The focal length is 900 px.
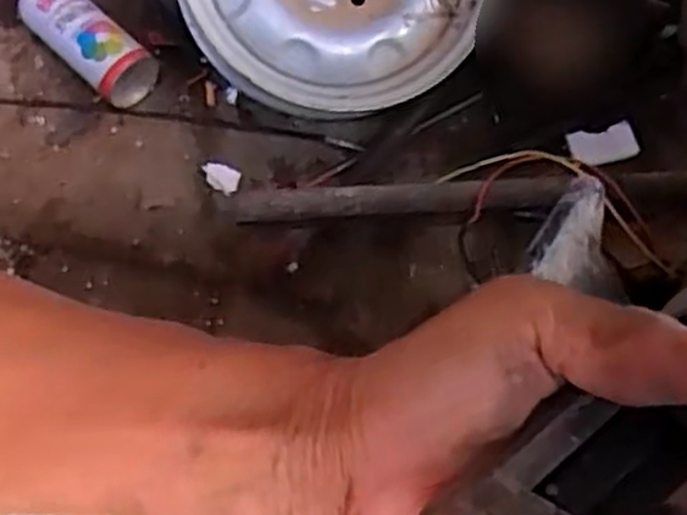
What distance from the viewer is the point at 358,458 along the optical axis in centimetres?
23.5

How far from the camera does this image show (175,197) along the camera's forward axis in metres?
0.874

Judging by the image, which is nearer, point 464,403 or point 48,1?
point 464,403

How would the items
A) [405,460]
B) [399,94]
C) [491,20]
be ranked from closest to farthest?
1. [405,460]
2. [491,20]
3. [399,94]

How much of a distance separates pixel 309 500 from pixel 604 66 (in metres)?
0.711

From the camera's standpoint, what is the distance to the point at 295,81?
33.69 inches

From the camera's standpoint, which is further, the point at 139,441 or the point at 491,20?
the point at 491,20

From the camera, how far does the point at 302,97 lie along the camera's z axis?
862 millimetres

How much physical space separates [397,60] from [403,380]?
26.40 inches

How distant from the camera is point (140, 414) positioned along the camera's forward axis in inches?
10.07

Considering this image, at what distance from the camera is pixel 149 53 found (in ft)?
2.971

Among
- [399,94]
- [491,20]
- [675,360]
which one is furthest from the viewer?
[399,94]

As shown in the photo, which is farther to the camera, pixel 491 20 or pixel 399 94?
pixel 399 94

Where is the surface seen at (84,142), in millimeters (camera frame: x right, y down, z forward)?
(-262, -117, 895)

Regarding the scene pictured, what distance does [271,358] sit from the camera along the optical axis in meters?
0.262

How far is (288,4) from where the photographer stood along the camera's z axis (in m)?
0.846

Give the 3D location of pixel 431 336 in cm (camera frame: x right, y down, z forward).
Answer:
(2.2, 2.0, 23.0)

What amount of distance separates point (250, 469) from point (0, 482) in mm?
78

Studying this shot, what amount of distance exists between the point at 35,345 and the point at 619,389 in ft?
0.546

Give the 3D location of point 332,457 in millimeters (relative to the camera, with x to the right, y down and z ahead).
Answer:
(-3, 52, 239)

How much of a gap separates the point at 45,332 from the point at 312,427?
89 millimetres

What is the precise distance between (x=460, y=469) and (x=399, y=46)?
27.02 inches

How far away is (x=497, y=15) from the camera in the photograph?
2.554 ft
